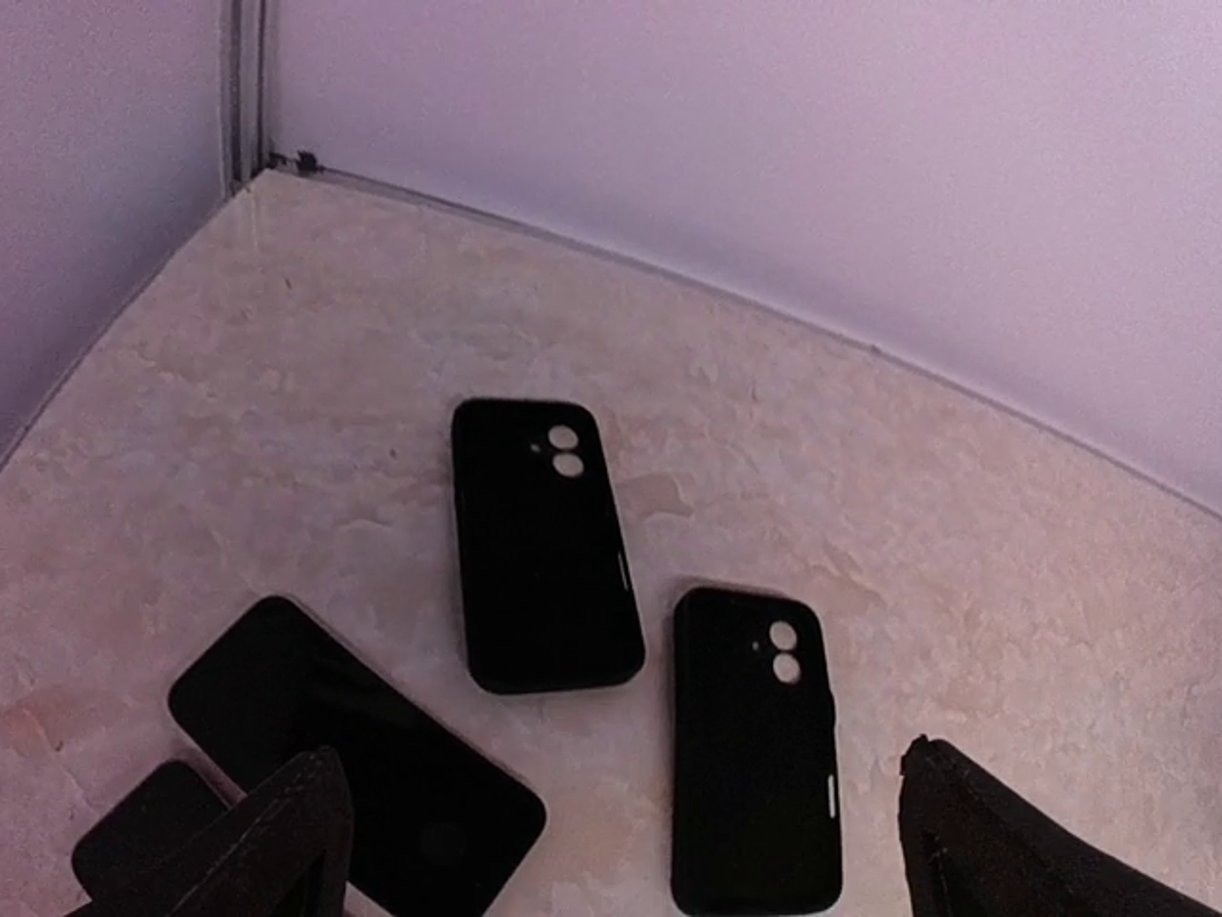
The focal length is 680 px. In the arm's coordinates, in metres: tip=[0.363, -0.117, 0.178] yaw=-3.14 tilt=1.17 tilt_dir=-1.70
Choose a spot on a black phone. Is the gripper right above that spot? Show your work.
Black phone: pixel (447, 826)
Spot straight below the gripper: (486, 870)
Offset right in the picture ~ -0.015 m
Offset up in the picture ~ 0.016 m
Picture right, in the arm's axes = (cos(yaw), sin(yaw)) = (cos(-3.14), sin(-3.14)) = (-1.000, -0.002)
Picture up, in the arm's axes = (-sin(yaw), cos(yaw)) = (0.002, -1.000)
Move = offset right * picture right + offset up * picture up = -0.015 * (-1.000, -0.002) + 0.016 * (0.002, -1.000) = (0.015, -0.016) m
Goal = tip + move = (0.363, -0.117) + (0.015, -0.016) = (0.378, -0.133) m
Distance to move = sqrt(0.015**2 + (-0.016)**2) = 0.022 m
Lined up (within 0.02 m)? 0.022 >= 0.02, so no
